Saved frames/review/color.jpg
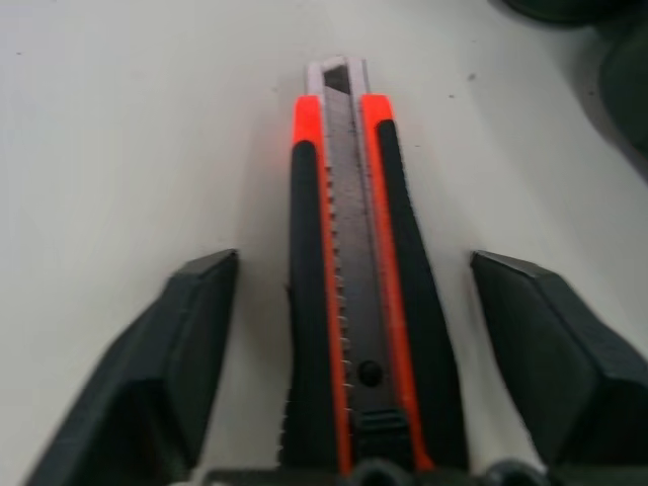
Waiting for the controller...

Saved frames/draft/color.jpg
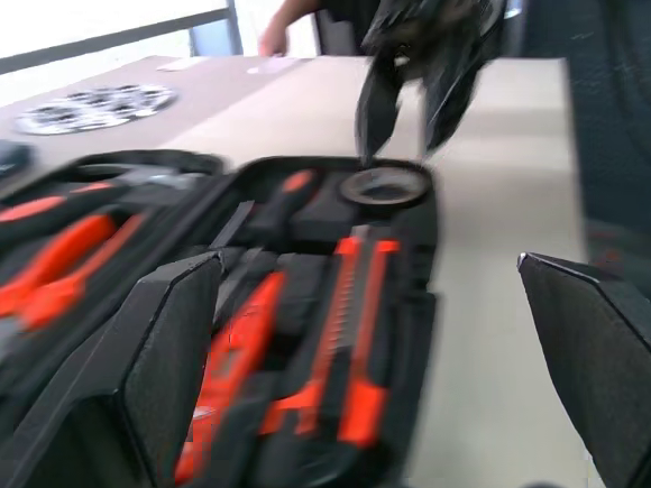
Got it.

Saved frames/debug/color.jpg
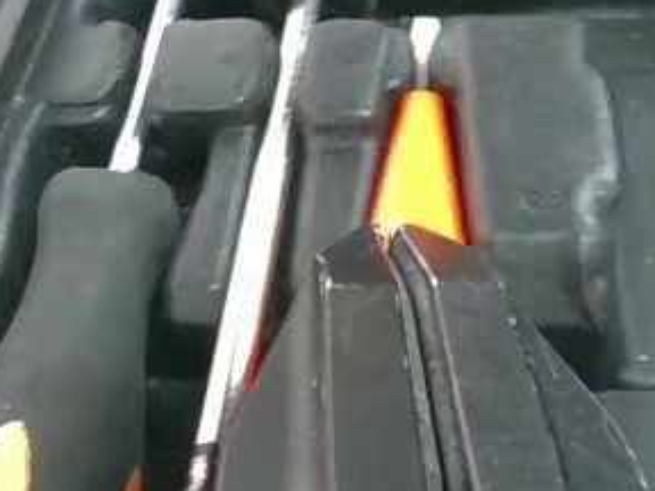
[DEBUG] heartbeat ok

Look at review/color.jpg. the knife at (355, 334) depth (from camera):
8.5 cm
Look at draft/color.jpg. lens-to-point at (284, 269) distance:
21.8 cm
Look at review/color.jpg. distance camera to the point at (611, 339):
6.3 cm
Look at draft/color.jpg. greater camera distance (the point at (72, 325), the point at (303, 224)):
the point at (303, 224)
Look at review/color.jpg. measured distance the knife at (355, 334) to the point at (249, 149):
5.6 cm
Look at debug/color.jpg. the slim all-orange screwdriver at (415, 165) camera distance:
12.4 cm
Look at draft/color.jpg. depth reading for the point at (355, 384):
15.3 cm
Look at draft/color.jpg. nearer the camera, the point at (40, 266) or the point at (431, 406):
the point at (431, 406)
